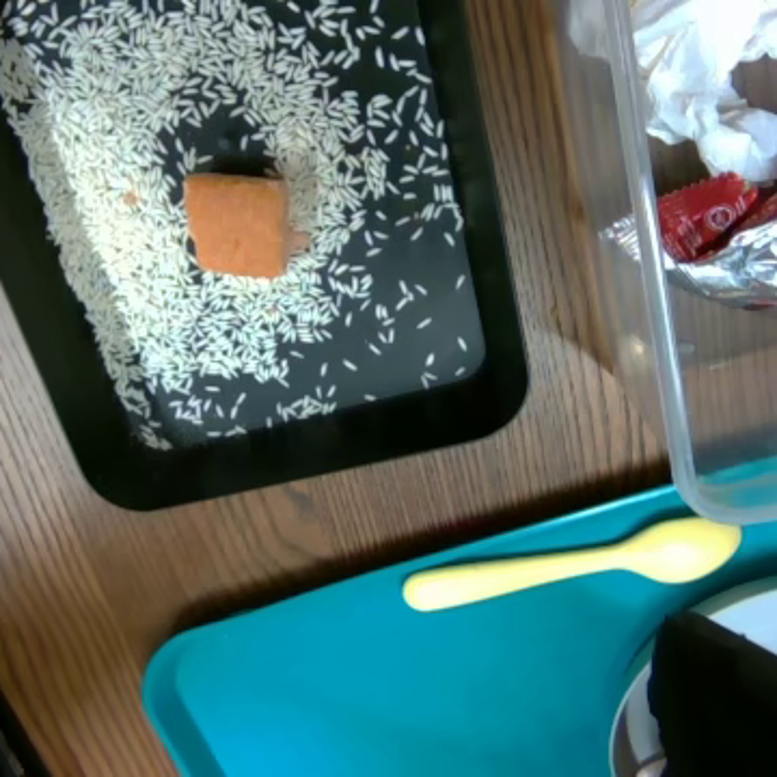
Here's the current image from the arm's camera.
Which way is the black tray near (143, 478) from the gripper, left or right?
Left

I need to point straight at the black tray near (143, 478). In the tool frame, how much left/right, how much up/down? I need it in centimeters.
Left 8.0 centimeters; down 10.2 centimeters

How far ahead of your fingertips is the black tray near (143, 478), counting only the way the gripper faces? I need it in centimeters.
19.5 centimeters

